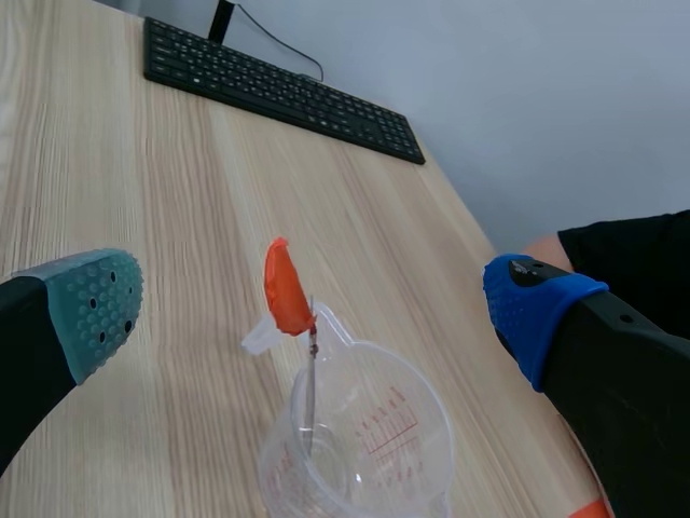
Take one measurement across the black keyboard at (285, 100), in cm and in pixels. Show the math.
Actual size ≈ 40.5 cm
Opposite edges: (143, 46), (419, 151)
Apparent size = √((419 - 143)² + (151 - 46)²) = 295 px
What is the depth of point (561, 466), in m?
0.388
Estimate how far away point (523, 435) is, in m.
0.390
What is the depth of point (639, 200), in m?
0.721
